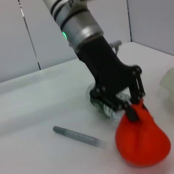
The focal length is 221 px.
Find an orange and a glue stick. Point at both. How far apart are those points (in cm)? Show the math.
Orange: at (143, 140), depth ≈ 33.7 cm
Glue stick: at (77, 136), depth ≈ 45.9 cm
Offset in the image plane ≈ 9.2 cm
Depth offset = 45.9 - 33.7 = 12.2 cm
Straight-line distance = sqrt(offset in the image plane^2 + depth offset^2) = sqrt(9.2^2 + 12.2^2) = 15.3 cm
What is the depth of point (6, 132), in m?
0.55
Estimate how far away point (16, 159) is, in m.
0.46
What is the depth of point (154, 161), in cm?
33.4
